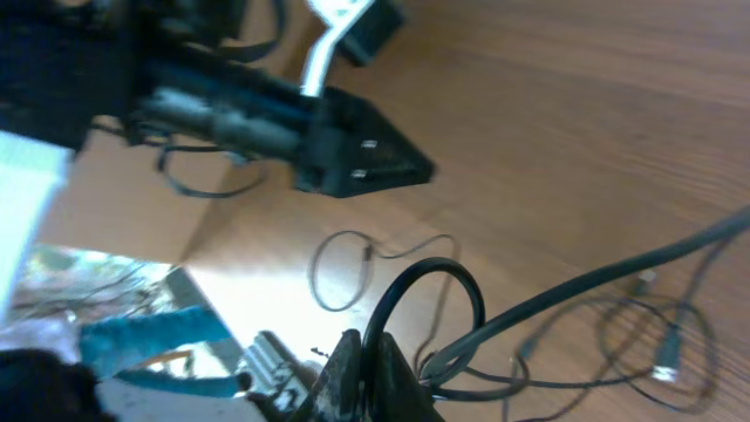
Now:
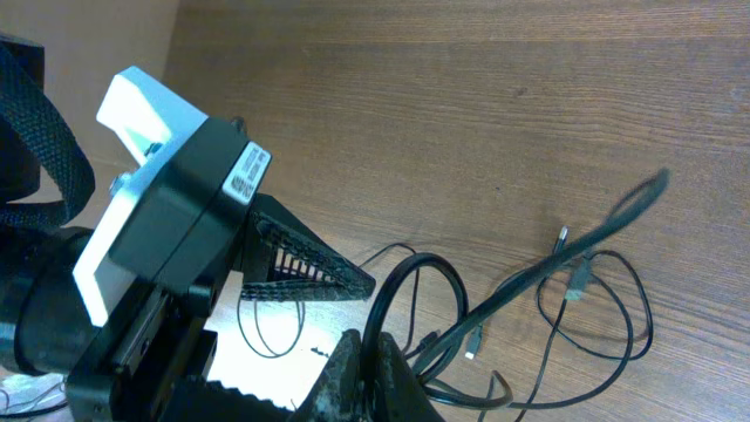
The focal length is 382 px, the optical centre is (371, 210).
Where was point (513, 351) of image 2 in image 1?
[561, 369]
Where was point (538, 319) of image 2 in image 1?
[594, 348]
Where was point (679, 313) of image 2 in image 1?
[745, 384]
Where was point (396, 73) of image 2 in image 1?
[522, 90]
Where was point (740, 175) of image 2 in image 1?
out of view
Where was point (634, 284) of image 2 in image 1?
[702, 342]
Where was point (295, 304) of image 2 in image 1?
[364, 268]
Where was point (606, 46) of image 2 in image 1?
[747, 114]
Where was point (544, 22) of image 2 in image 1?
[686, 78]
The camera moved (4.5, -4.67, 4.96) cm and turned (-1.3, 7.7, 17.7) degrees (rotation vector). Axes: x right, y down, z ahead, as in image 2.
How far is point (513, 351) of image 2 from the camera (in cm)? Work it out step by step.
Same point in image 1: (561, 369)
Lens distortion: small
Without the rotation = (561, 369) rotated by (1.3, -7.7, -17.7) degrees = (535, 297)
Shift in y = 297 - 351 = -54 px
Pixels from centre = 297 - 210 = 87 px
Depth = (focal length × move down - pixels from centre × move ahead) / shift = (382 × (-4.67) - 87 × 4.96) / (-54) = (-1783.94 - 431.52) / (-54) = -2215.46 / (-54) = 41.0 cm
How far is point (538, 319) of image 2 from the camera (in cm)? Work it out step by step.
Same point in image 1: (594, 348)
Lens distortion: small
Without the rotation = (594, 348) rotated by (1.3, -7.7, -17.7) degrees = (556, 268)
Shift in y = 268 - 319 = -51 px
Pixels from centre = 268 - 210 = 58 px
Depth = (focal length × move down - pixels from centre × move ahead) / shift = (382 × (-4.67) - 58 × 4.96) / (-51) = (-1783.94 - 287.68) / (-51) = -2071.62 / (-51) = 40.6 cm
